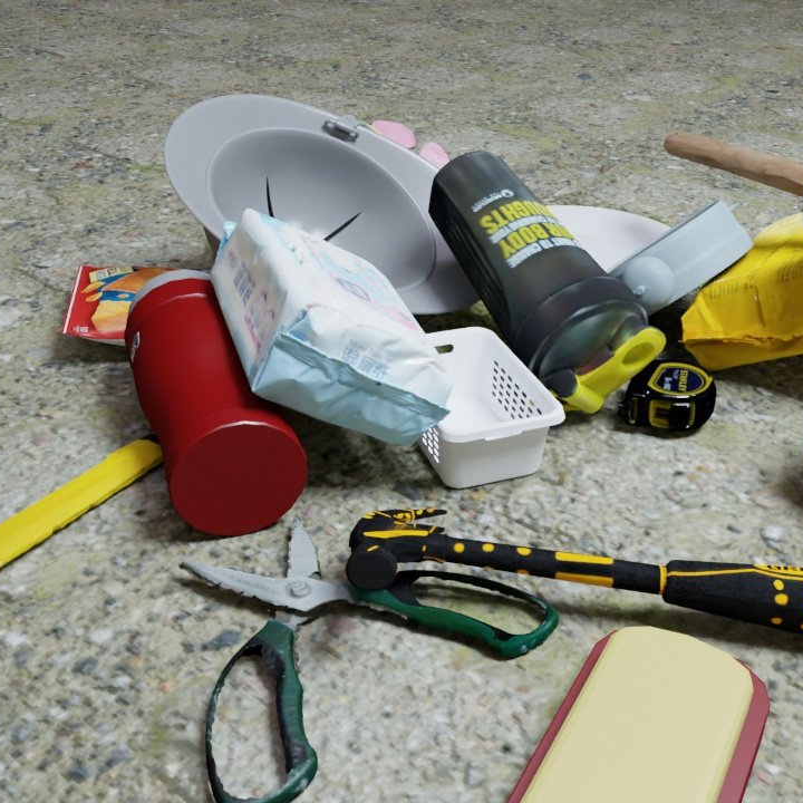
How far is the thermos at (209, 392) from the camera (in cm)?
64.0
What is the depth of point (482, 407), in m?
0.635
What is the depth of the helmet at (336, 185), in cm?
81.7
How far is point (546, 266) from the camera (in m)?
0.684
